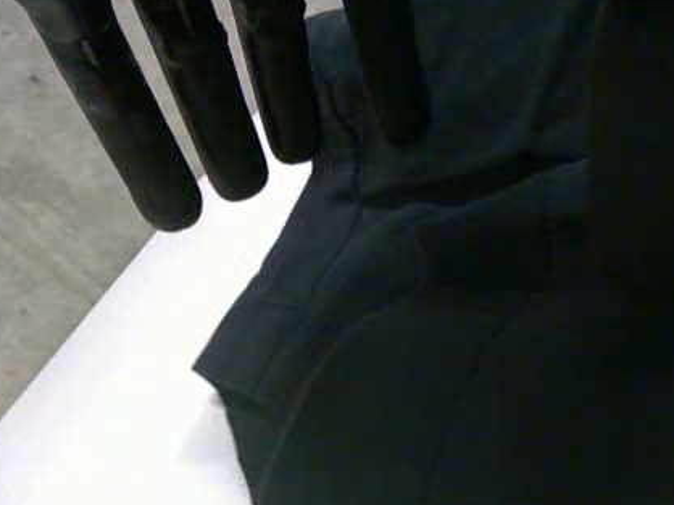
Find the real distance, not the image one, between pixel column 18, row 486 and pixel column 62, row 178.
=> 26.5 cm
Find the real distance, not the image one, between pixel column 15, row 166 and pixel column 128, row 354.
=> 22.2 cm
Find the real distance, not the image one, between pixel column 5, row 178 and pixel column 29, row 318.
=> 11.0 cm
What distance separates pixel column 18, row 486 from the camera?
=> 34.0 cm
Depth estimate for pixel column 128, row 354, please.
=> 37.0 cm
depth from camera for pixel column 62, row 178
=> 52.2 cm
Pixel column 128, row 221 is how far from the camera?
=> 55.3 cm
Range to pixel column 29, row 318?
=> 49.5 cm
